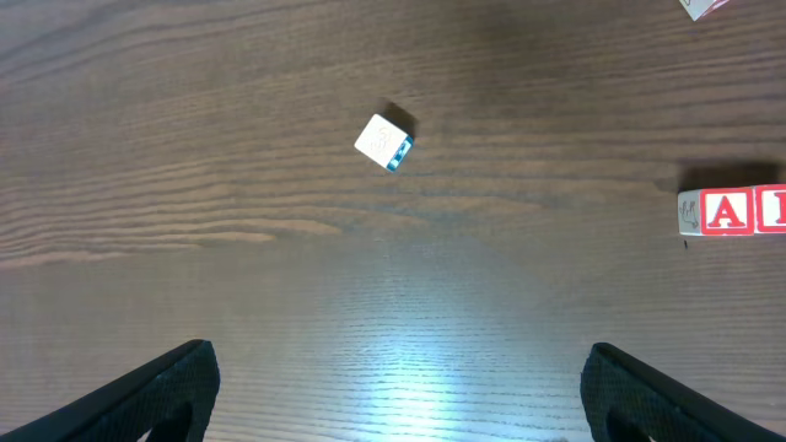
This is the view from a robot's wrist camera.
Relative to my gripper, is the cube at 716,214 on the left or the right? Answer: right
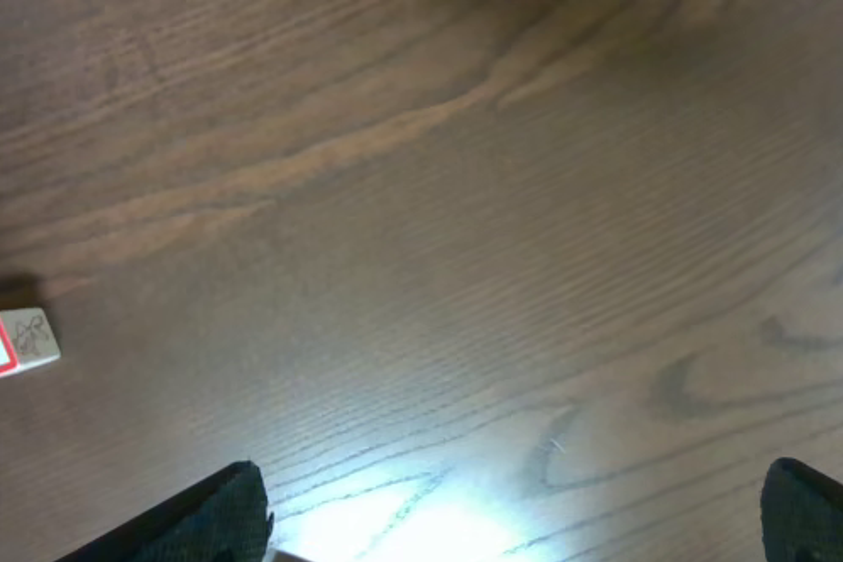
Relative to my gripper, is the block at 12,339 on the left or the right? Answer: left
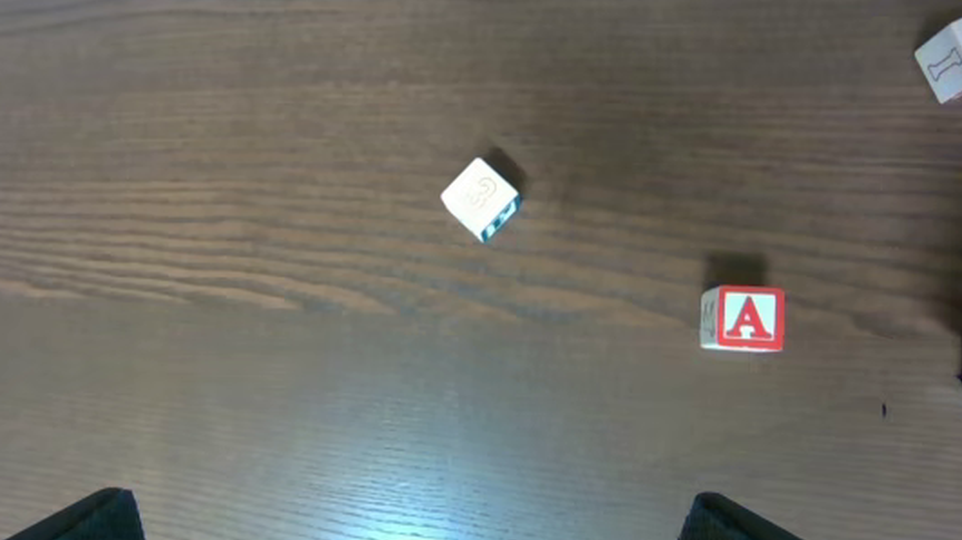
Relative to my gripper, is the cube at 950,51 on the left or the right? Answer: right
